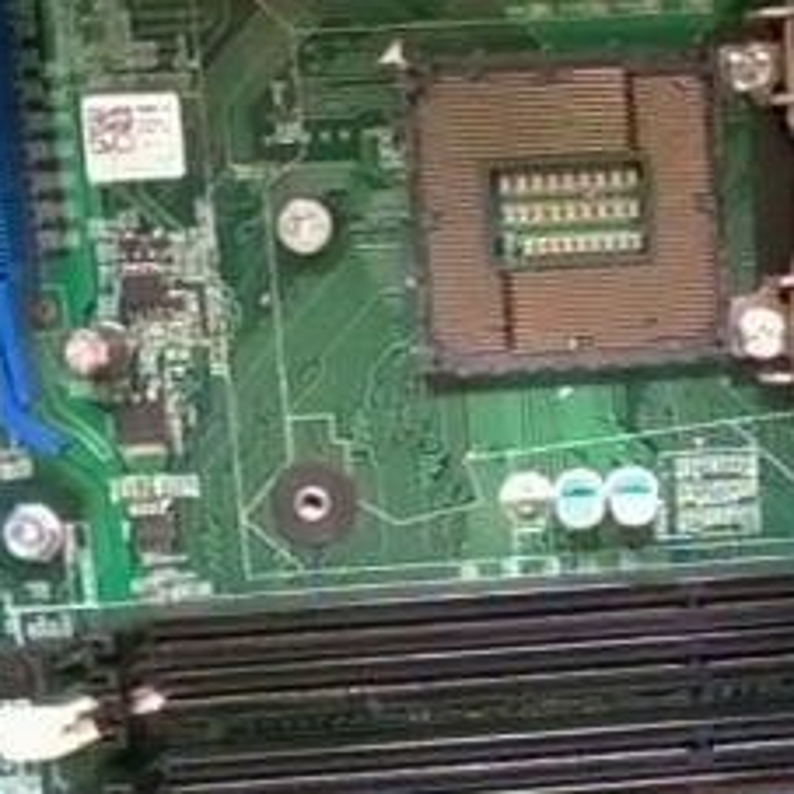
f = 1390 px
If the image is split into two equal columns numbered 0 and 1 from the right, which holds the open processor socket, column 0 or column 1?
=> column 0
If you stood opposite the camera facing the lens, which side is the open processor socket on, right or left?
=> left
